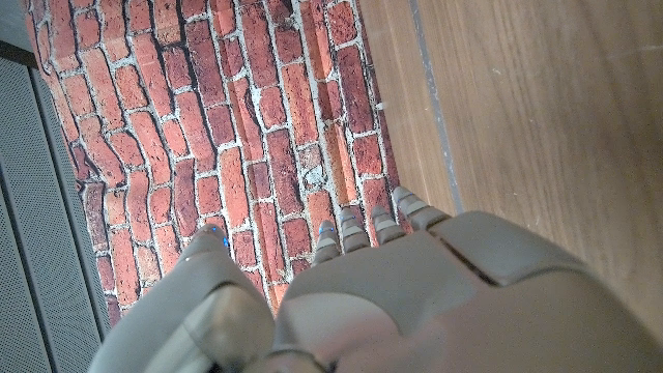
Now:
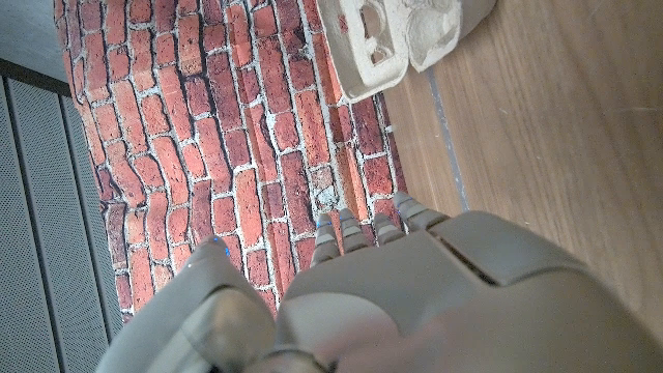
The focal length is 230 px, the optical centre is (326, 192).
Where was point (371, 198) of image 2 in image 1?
[360, 178]
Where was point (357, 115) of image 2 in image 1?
[347, 91]
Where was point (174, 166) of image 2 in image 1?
[154, 143]
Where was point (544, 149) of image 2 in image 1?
[538, 110]
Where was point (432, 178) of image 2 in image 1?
[421, 155]
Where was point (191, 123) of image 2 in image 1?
[170, 98]
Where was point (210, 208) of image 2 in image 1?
[194, 188]
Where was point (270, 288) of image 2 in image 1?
[257, 269]
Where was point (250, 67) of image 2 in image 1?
[233, 37]
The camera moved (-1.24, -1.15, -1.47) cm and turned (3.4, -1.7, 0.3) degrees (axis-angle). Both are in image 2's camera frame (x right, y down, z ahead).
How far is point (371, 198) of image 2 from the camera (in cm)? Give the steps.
Match in image 1: (360, 178)
Lens distortion: small
Without the rotation = (360, 178) rotated by (-3.4, 1.7, -0.3) degrees = (367, 191)
Shift in y = 191 − 198 = -7 px, too small to triangulate
Depth ≈ 56.2 cm
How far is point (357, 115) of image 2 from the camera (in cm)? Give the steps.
Match in image 1: (347, 91)
Lens distortion: small, but non-square pixels can throw off triangulation
Depth ≈ 56.6 cm
